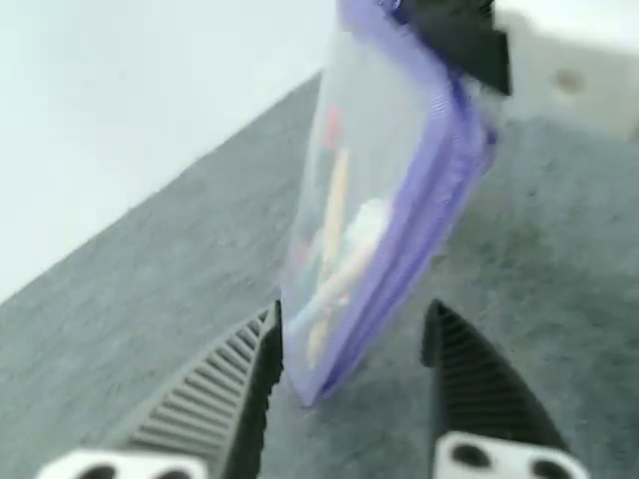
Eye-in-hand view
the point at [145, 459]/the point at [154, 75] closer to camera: The point at [145, 459].
